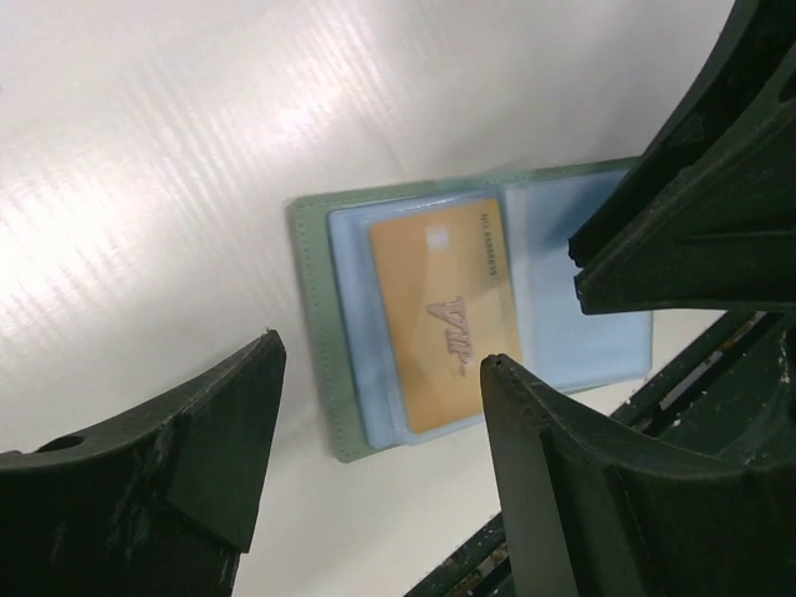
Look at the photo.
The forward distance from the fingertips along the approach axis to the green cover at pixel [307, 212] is 5.8 cm.
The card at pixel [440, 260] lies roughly 5.8 cm from the fingertips.
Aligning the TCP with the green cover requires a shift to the left.
